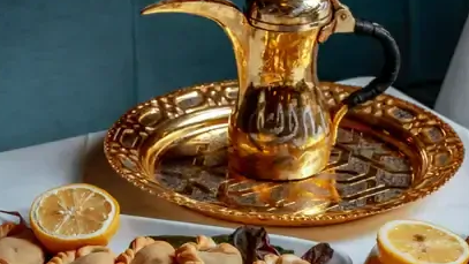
- approx. length of the ornate gold tray: 1.0 feet
- the white rectangular plate seen at 143,226 distance from lens: 4.3 feet
